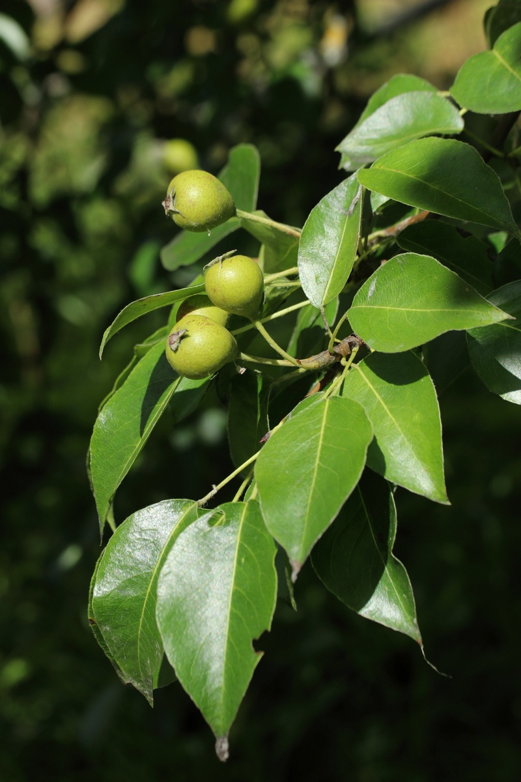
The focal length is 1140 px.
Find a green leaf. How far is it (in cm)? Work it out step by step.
Position in the image: (217, 607)
Edge pixels: (215, 734), (229, 504)
Apparent size = sqrt((229 - 215)^2 + (734 - 504)^2) = 230 px
True size: about 6.7 cm
Distance from the camera = focal length * true size / apparent size = 1140 * 6.7 / 230 = 33.2 cm
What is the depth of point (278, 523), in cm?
31.6
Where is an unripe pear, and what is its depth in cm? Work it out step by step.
Position in the image: (198, 201)
Edge pixels: (167, 192), (234, 211)
Apparent size = sqrt((234 - 167)^2 + (211 - 192)^2) = 70 px
True size: about 2.3 cm
Distance from the camera = focal length * true size / apparent size = 1140 * 2.3 / 70 = 37.5 cm
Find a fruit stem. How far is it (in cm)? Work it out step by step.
Position in the image: (273, 317)
Edge pixels: (232, 333), (310, 302)
Apparent size = sqrt((310 - 232)^2 + (333 - 302)^2) = 84 px
True size: about 2.9 cm
Distance from the camera = focal length * true size / apparent size = 1140 * 2.9 / 84 = 39.4 cm
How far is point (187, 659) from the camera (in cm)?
32.4
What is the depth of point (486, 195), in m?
0.360
